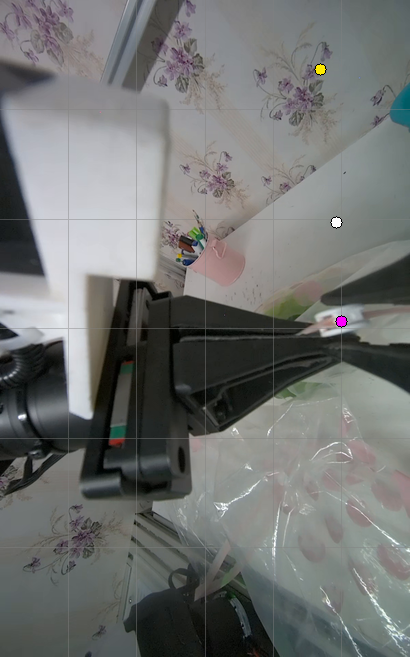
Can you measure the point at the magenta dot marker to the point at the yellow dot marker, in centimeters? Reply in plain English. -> The distance separating the point at the magenta dot marker and the point at the yellow dot marker is roughly 55.6 centimeters.
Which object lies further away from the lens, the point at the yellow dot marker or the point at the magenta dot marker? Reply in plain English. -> Comparing the point at the yellow dot marker with the point at the magenta dot marker, the object at greater depth is the point at the yellow dot marker.
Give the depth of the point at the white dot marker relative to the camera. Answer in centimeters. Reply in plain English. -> The point at the white dot marker appears at a camera distance of 41.7 centimeters.
